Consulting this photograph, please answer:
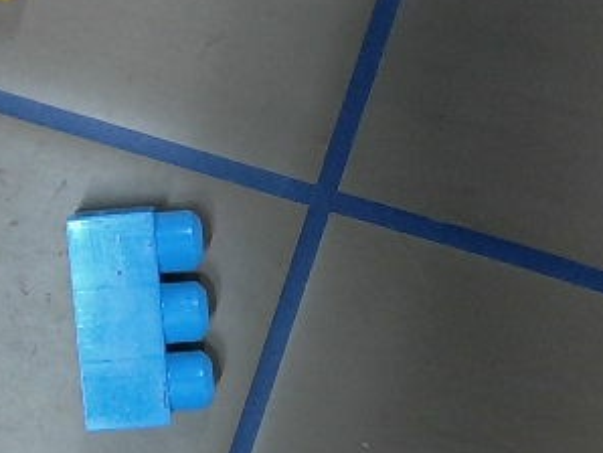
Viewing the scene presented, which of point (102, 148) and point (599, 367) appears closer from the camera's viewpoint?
point (102, 148)

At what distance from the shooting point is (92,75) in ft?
1.36

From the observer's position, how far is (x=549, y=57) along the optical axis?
0.44 m

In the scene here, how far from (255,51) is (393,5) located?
64mm

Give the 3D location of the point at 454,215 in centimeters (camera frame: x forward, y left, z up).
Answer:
(44.1, -6.9, 0.5)

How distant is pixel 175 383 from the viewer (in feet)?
1.33

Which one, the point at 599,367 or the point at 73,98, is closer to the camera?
the point at 73,98

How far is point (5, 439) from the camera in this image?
0.43 meters

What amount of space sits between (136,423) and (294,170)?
13.3cm

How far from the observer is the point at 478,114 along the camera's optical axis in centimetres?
43.7

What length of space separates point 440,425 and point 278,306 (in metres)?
0.10

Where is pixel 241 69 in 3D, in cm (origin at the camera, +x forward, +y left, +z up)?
(42.2, 2.7, 7.0)

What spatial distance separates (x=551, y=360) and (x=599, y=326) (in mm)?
27

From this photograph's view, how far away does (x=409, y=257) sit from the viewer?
17.34 inches

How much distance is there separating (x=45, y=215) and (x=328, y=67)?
0.474ft

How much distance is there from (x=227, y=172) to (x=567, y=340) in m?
0.18

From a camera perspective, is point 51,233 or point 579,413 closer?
point 51,233

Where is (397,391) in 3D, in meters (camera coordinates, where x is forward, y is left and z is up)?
(0.447, -0.044, -0.077)

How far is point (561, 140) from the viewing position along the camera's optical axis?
1.451ft

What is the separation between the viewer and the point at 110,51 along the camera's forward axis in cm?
41.4

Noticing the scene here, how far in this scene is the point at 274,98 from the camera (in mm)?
425
